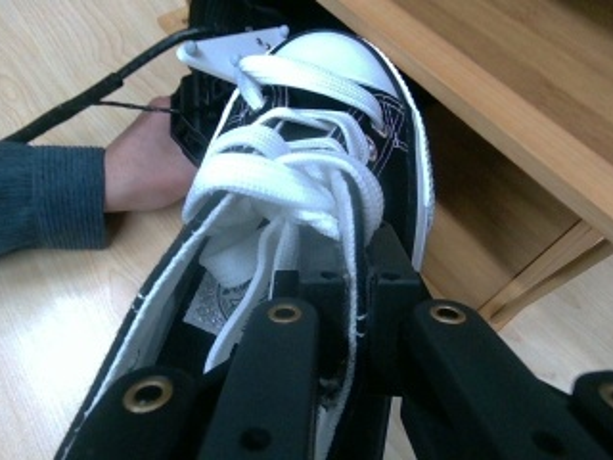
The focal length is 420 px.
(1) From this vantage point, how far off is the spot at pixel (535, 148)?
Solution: 0.157 meters.
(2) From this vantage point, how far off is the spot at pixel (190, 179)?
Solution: 0.314 meters.
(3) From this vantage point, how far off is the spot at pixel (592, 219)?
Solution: 0.151 meters.
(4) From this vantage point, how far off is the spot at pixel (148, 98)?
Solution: 0.419 meters.
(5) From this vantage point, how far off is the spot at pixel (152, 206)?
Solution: 0.324 meters.
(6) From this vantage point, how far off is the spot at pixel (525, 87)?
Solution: 0.178 meters.
